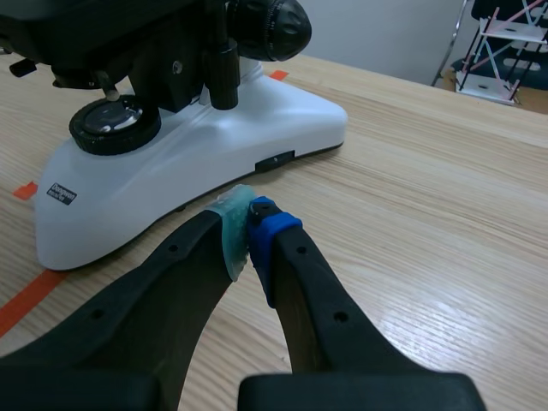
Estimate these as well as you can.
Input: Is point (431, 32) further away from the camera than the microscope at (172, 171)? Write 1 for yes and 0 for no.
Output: 1
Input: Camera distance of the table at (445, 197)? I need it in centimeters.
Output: Roughly 31.8 centimeters
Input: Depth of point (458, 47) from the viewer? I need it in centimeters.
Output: Roughly 107.1 centimeters
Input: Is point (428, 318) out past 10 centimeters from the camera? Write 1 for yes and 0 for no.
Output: 1
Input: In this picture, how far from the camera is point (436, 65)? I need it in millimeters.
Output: Roughly 1210 millimeters
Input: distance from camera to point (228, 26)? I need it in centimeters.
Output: Roughly 26.0 centimeters
